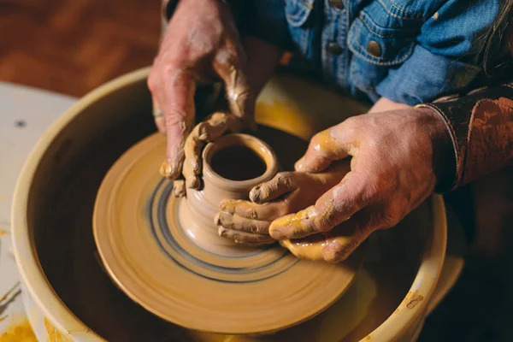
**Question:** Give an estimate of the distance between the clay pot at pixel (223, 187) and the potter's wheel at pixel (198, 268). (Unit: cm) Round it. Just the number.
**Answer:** 9

